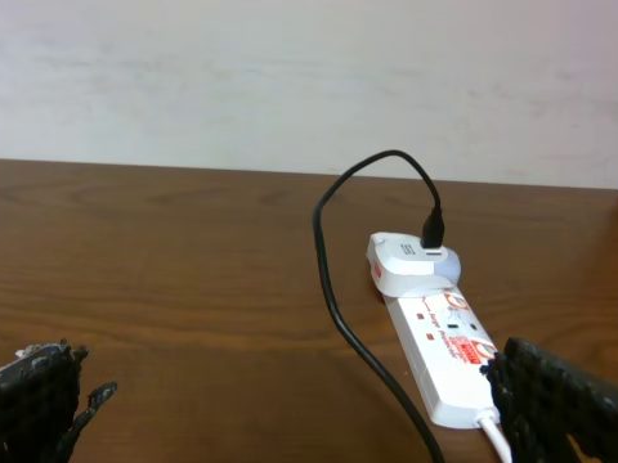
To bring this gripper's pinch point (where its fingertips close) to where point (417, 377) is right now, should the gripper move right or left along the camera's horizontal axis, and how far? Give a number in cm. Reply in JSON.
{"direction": "right", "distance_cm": 8.7}

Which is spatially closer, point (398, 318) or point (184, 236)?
point (398, 318)

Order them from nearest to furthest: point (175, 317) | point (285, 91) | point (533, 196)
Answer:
1. point (175, 317)
2. point (285, 91)
3. point (533, 196)

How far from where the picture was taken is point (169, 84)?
0.549 m

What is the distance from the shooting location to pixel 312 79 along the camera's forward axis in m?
0.568

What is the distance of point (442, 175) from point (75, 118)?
546 mm

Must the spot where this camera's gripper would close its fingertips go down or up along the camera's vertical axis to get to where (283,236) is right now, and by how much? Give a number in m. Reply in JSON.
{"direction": "up", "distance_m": 0.029}

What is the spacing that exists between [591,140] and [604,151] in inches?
1.23

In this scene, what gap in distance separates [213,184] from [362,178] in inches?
8.83

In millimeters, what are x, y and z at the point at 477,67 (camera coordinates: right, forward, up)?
(227, 582, 223)

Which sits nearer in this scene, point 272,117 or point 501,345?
point 501,345

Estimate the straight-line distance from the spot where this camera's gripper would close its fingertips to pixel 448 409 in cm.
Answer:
22.5

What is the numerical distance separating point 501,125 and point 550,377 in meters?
0.626

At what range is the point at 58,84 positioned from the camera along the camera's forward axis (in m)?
0.532

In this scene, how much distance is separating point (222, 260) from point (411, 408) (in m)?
0.225

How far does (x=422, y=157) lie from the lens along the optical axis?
0.643 m

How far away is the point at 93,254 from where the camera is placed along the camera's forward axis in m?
0.408

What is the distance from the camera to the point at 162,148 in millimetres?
593

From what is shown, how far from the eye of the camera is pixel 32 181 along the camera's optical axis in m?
0.529

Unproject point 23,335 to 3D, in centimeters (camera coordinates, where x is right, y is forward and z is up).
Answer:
(-22.3, 30.9, -8.1)

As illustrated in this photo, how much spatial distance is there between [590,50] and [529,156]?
154 mm

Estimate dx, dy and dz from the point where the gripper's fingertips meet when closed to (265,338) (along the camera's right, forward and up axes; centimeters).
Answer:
(-2.8, 24.2, -5.2)

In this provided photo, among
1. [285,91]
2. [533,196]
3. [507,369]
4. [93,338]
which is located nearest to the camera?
[507,369]

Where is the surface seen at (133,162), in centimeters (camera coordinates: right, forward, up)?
(-26.1, 59.9, 10.2)

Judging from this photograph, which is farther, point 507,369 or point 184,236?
point 184,236

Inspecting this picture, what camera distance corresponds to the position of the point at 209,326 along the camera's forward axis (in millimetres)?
342

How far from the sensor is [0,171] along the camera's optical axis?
0.547 meters
